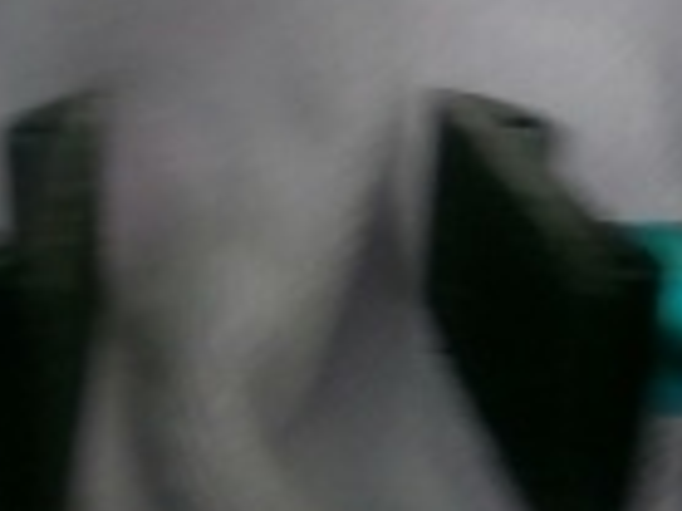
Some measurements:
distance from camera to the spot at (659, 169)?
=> 0.181 m.
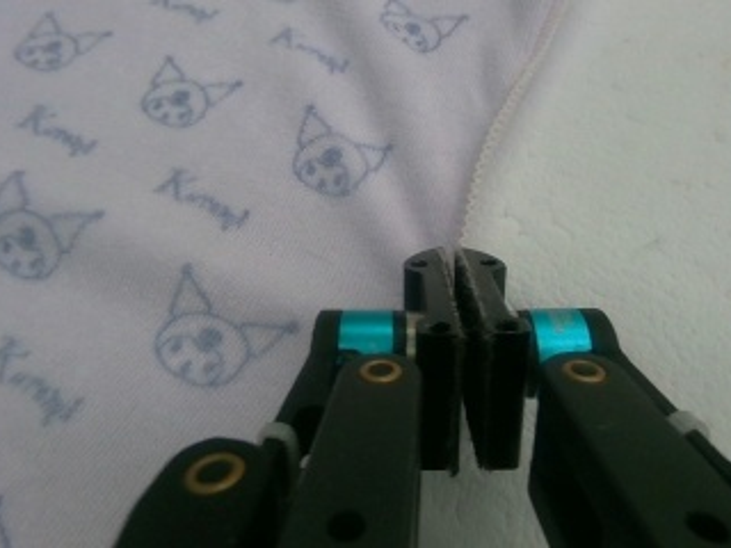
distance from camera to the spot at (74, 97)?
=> 0.160 m.
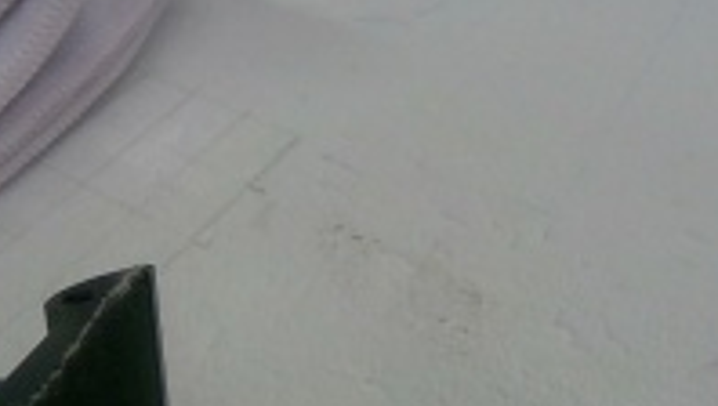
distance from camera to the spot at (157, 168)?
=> 0.223 m.
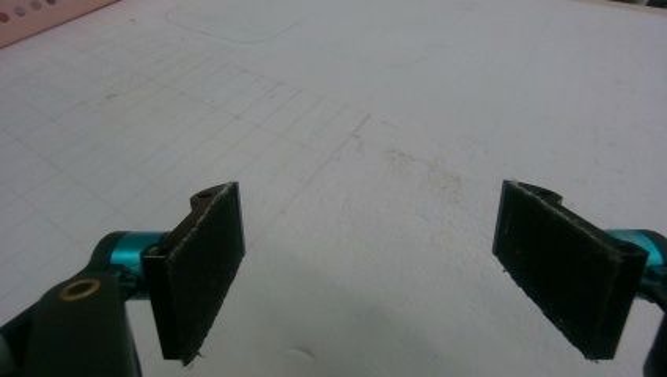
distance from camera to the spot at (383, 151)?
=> 0.207 m.
